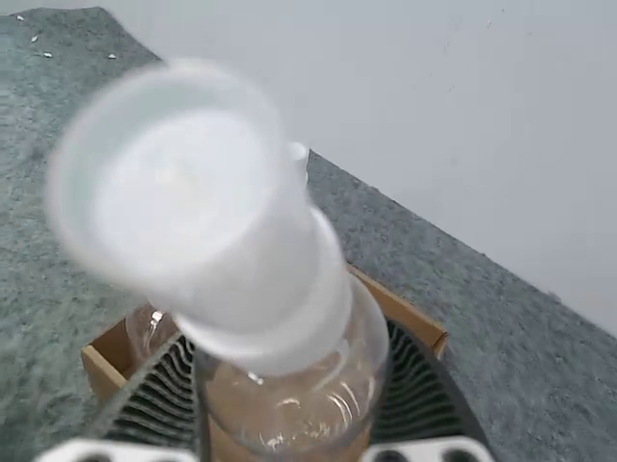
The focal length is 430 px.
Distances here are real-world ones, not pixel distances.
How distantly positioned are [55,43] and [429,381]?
704 mm

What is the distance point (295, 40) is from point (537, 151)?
0.294 meters

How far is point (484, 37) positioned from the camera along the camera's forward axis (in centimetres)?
38.0

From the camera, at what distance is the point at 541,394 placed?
14.30 inches

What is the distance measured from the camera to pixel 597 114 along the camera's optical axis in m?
0.354

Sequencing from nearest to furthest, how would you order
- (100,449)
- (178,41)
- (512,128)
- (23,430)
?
(100,449) < (23,430) < (512,128) < (178,41)

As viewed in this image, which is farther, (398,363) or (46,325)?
(46,325)

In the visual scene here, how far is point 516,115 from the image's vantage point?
395mm

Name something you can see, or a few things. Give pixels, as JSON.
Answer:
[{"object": "capped bottle", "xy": [281, 328]}]

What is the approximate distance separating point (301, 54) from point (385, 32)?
0.117 m

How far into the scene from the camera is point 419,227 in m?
0.475

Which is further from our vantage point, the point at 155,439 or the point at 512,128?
the point at 512,128

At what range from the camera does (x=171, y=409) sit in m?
0.088

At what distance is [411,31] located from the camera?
1.375 feet

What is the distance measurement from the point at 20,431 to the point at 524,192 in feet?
1.458

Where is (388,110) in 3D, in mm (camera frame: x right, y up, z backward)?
(77, 134, -478)

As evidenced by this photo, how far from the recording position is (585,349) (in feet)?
1.323

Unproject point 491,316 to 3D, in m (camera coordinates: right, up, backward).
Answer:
(0.162, -0.079, -0.406)
